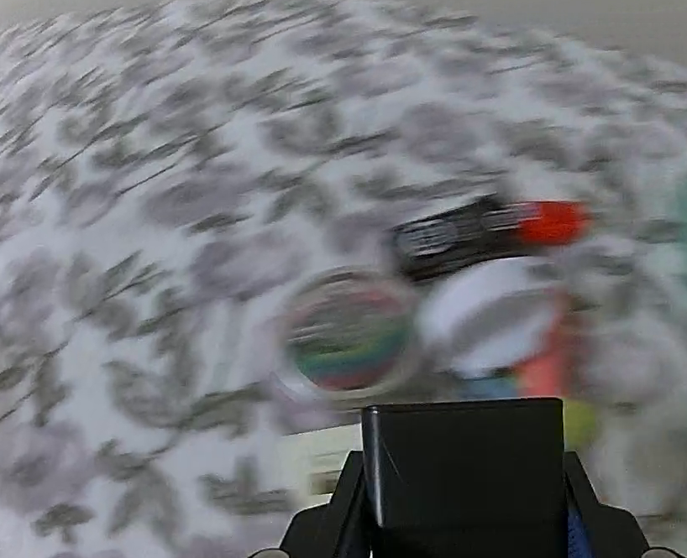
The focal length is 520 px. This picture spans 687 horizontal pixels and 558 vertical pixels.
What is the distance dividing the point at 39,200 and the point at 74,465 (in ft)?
0.702

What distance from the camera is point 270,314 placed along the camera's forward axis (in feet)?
0.909

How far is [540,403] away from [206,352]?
0.208 metres

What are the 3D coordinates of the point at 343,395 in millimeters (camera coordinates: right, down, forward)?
(0, 49, 215)

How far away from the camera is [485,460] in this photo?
0.303 feet

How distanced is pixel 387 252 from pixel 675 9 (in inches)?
15.43

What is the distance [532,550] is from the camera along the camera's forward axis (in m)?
0.083

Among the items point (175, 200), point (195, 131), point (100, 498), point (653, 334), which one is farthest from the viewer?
point (195, 131)

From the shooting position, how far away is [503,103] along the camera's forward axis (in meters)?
0.365

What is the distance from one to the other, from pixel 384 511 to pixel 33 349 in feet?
0.900

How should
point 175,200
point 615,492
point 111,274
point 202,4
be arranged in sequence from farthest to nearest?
point 202,4 → point 175,200 → point 111,274 → point 615,492

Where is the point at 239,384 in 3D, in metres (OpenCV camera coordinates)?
(-0.054, 0.052, 0.256)

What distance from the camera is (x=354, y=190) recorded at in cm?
32.2

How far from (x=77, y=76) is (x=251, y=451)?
1.412 ft

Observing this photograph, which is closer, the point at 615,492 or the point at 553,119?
the point at 615,492

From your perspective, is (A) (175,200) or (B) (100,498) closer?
(B) (100,498)

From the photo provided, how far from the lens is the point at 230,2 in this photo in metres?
0.501

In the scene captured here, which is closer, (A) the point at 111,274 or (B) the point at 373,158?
(A) the point at 111,274

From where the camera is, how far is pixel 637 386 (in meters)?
0.234

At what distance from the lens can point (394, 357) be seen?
225 millimetres

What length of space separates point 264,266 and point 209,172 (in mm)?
95

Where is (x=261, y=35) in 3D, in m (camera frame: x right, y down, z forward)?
(-0.086, -0.228, 0.446)

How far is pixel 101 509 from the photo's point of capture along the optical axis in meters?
0.224
